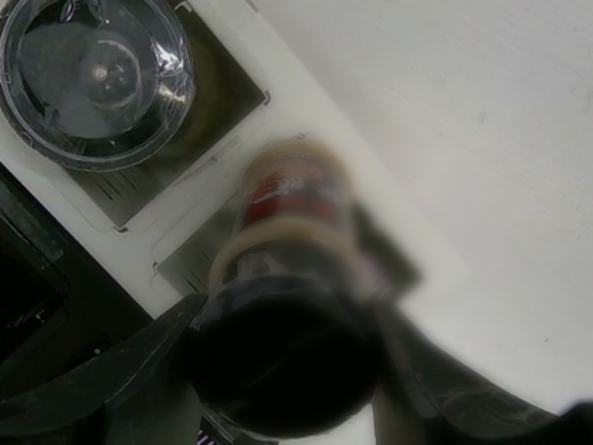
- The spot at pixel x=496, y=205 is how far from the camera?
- approx. 0.343 m
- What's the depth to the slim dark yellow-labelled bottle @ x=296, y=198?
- approx. 0.171 m
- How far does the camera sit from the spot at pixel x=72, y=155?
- approx. 0.183 m
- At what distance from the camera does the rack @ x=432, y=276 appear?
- approx. 0.217 m
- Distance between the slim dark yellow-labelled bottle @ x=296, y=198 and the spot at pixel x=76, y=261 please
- approx. 0.098 m
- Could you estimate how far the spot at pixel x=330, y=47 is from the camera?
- approx. 0.328 m
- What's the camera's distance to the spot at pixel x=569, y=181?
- approx. 0.340 m
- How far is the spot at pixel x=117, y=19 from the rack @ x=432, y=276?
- approx. 0.142 m
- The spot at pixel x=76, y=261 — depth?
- approx. 0.216 m
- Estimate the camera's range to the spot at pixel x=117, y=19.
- approx. 0.174 m
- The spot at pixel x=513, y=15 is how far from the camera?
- approx. 0.324 m
